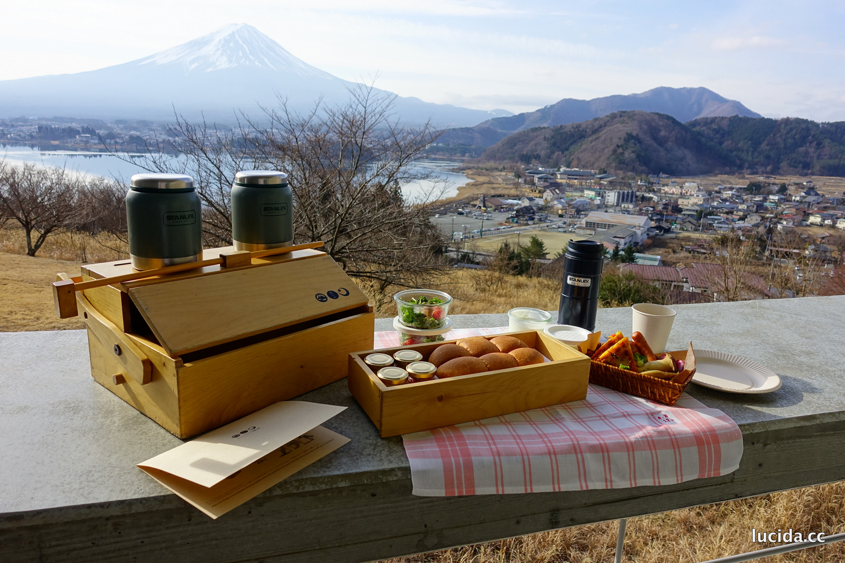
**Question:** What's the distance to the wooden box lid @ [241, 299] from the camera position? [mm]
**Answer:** The wooden box lid @ [241, 299] sits about 889 mm away.

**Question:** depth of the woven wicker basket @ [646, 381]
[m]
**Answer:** About 0.976 m from the camera.

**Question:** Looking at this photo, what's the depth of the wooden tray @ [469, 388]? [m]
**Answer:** 0.852 m or so.

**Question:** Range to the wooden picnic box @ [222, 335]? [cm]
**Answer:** 82.1 cm.

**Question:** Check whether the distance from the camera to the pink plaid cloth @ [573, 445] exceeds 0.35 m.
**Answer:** Yes

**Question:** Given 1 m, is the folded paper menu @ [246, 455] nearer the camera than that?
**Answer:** Yes

